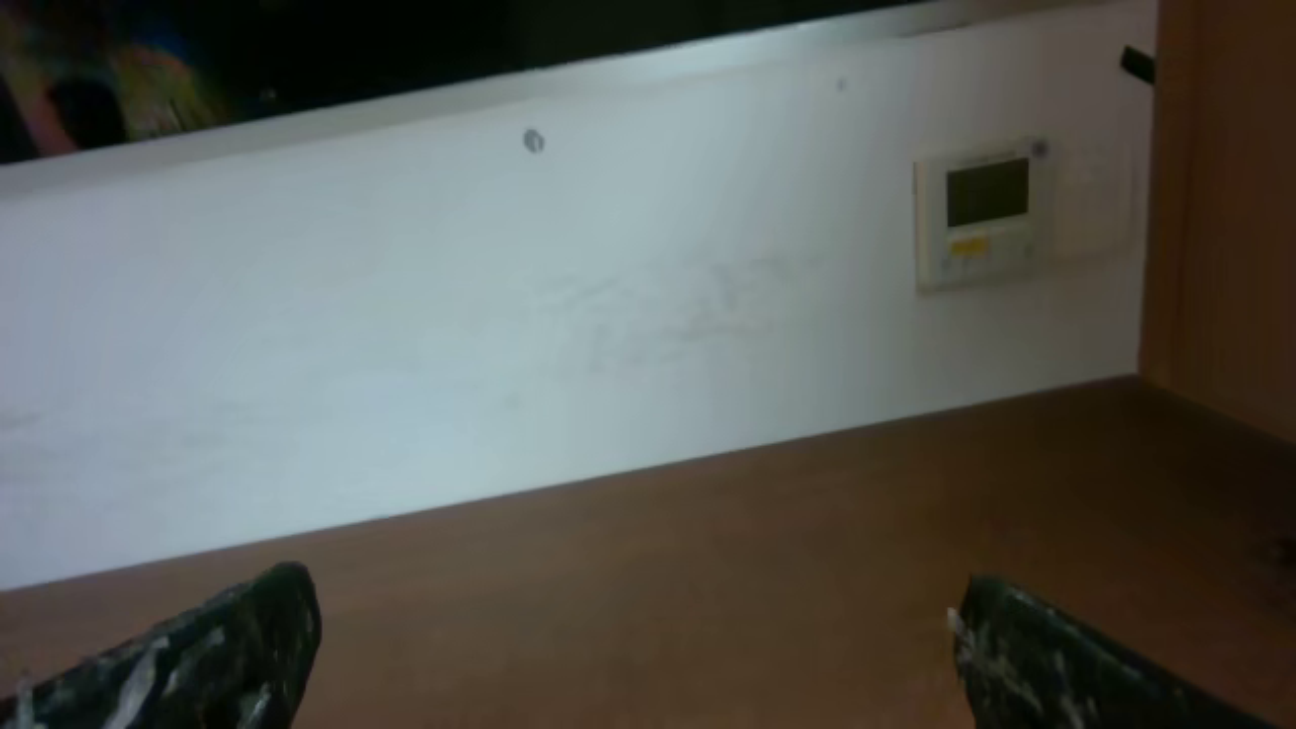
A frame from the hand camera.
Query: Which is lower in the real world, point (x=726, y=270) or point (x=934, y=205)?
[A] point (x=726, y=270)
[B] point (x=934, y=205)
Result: [A]
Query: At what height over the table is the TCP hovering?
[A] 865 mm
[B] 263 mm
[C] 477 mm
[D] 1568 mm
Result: [B]
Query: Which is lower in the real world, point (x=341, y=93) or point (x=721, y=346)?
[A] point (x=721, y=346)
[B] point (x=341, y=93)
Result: [A]
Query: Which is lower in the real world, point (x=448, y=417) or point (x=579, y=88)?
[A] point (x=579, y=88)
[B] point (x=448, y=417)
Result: [B]
